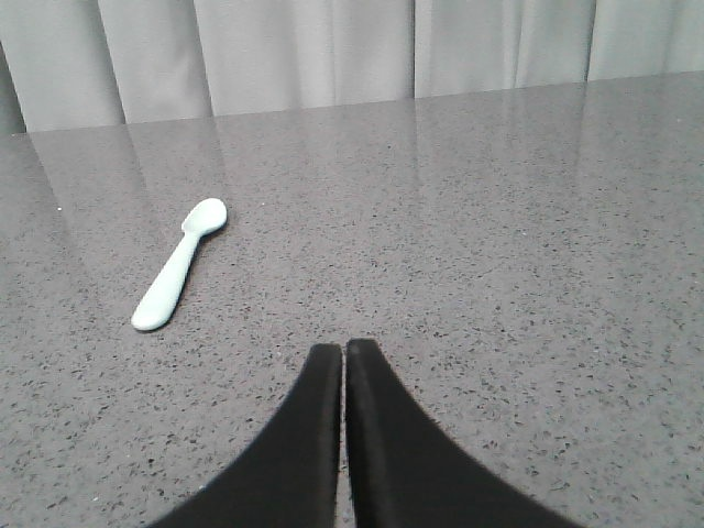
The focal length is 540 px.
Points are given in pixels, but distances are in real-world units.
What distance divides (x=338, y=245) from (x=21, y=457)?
0.217 m

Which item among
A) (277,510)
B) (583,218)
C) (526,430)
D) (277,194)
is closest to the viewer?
(277,510)

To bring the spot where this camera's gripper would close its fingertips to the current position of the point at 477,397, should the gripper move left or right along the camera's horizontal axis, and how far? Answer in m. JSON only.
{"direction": "right", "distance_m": 0.062}

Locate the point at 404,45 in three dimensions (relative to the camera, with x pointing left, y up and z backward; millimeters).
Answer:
(-86, 253, -711)

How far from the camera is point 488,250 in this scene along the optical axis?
35.7 cm

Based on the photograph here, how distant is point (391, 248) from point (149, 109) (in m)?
0.504

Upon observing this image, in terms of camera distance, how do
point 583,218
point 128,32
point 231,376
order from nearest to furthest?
point 231,376
point 583,218
point 128,32

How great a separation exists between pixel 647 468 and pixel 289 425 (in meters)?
0.182

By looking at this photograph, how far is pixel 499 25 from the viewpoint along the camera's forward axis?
0.708m

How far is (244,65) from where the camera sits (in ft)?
2.357

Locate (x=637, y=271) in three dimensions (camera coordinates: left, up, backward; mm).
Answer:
(-174, -18, -320)

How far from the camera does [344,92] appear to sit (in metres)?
0.735

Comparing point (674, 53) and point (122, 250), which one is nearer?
point (122, 250)

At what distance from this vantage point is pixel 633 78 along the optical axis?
2.356 feet

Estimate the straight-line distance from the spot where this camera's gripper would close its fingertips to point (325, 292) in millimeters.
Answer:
210

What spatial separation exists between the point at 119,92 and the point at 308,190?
15.71 inches

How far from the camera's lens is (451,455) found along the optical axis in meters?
0.076

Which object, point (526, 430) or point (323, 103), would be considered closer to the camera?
point (526, 430)

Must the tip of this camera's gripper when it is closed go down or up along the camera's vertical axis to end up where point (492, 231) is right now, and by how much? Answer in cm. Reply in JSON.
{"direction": "up", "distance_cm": 3.6}

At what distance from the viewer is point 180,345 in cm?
29.7

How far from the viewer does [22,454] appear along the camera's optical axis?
23.9 cm

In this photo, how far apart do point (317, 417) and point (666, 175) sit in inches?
17.48

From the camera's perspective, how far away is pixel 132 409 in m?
0.257

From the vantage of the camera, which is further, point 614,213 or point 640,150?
point 640,150

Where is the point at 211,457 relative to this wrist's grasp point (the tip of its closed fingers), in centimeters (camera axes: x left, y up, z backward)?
(5.2, -6.0, -10.7)

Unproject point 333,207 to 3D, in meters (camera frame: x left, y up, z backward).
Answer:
(0.003, 0.027, -0.441)

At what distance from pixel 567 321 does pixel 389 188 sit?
0.214 m
